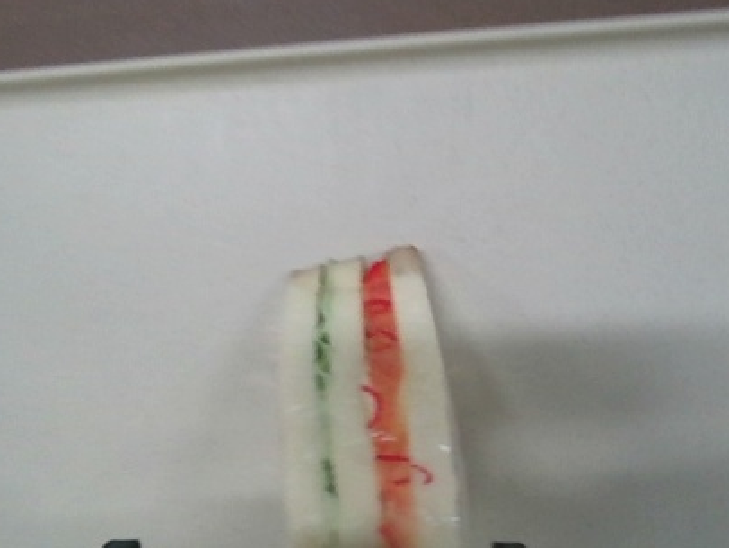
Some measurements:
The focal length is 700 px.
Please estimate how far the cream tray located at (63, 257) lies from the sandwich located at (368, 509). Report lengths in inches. 5.8 in
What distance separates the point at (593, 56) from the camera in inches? 9.3 in
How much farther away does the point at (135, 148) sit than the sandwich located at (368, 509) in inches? 2.6 in
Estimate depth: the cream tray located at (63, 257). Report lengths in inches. 9.9 in
